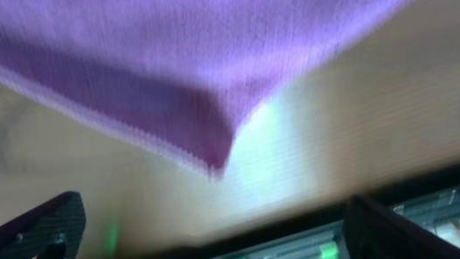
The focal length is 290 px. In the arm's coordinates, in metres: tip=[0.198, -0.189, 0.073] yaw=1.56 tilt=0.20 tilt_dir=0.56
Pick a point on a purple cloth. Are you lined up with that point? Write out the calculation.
Purple cloth: pixel (148, 36)
Where the gripper would land: (194, 78)
Error right in the picture ≈ -0.022 m
Error up in the picture ≈ 0.027 m
Picture right, in the arm's axes = (cos(yaw), sin(yaw)) = (cos(1.56), sin(1.56)) = (0.011, 1.000)
Picture up, in the arm's axes = (-sin(yaw), cos(yaw)) = (-1.000, 0.011)
Move = error right * picture right + error up * picture up = -0.022 * (0.011, 1.000) + 0.027 * (-1.000, 0.011) = (-0.027, -0.022) m
Goal = tip + move = (0.198, -0.189) + (-0.027, -0.022) = (0.171, -0.211) m
Length of the move = sqrt((-0.027)^2 + (-0.022)^2) = 0.035 m
Lined up (within 0.02 m)? 0.035 >= 0.02, so no
